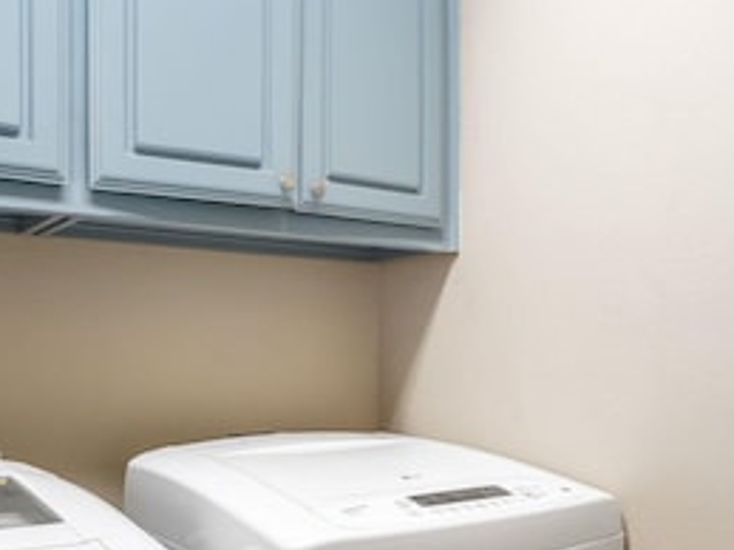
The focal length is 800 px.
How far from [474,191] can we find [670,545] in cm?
75

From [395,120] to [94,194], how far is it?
59 cm

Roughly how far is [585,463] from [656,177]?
1.59 feet

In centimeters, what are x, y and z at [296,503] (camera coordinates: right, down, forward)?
(-9, 31, 105)

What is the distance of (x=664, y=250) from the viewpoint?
1233mm

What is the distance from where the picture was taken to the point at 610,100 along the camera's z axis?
1335 millimetres

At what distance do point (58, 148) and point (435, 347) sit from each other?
2.76 feet

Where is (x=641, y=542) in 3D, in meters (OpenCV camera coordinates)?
(0.44, 0.43, 1.23)

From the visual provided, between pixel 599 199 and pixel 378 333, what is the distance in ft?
2.32

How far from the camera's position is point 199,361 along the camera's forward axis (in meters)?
1.63

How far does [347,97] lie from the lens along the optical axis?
58.9 inches

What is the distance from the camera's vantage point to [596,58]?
136cm

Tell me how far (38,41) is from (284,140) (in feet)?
1.32

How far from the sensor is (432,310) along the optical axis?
1712mm

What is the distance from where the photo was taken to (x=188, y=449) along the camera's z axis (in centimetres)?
136

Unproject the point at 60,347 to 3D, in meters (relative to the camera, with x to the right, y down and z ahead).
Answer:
(-0.55, 0.14, 1.48)

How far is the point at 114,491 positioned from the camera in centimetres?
152

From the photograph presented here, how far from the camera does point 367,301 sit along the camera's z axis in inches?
73.9

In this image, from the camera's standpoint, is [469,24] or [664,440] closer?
[664,440]

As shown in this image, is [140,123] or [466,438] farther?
[466,438]
